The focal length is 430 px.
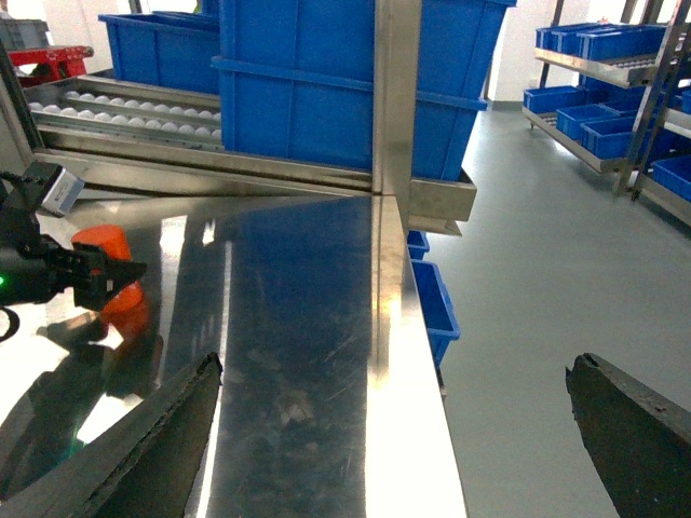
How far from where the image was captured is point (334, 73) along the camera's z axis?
728 millimetres

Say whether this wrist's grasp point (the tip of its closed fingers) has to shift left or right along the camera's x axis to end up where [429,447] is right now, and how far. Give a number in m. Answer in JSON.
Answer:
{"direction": "right", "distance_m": 0.045}

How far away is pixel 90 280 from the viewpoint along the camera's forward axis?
15.11 inches

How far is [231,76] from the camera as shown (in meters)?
0.73

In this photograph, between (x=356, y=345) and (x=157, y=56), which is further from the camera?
(x=157, y=56)

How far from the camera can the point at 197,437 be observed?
0.296ft

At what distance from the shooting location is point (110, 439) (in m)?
0.07

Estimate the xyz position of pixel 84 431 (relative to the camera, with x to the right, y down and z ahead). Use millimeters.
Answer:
(-205, 124, 325)

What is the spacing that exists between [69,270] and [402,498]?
1.116ft

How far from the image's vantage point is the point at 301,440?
31.8 cm

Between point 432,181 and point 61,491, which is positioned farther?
point 432,181

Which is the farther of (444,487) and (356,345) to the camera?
(356,345)

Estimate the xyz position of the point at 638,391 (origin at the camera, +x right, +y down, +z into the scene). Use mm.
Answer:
(54, 23, 81)

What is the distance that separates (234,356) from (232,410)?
6.4cm

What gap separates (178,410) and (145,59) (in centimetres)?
130.3

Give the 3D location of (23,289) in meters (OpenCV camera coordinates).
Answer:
(-0.284, 0.018, 0.366)

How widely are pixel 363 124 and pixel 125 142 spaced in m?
0.42

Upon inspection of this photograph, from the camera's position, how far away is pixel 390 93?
2.145ft

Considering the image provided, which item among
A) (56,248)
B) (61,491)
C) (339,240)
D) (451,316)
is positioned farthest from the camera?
(451,316)

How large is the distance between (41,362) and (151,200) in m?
0.40

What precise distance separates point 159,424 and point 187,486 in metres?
0.02

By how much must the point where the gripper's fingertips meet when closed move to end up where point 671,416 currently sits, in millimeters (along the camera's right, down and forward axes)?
(46, 3, -27)

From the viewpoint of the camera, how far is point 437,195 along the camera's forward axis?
2.619 ft

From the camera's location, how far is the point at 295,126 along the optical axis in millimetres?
779

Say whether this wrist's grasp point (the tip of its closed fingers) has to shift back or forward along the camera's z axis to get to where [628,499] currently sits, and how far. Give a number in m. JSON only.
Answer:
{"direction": "back", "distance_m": 0.020}

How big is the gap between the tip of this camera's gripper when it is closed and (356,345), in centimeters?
31.3

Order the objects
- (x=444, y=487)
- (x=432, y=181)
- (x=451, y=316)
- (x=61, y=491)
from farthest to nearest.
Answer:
(x=451, y=316), (x=432, y=181), (x=444, y=487), (x=61, y=491)
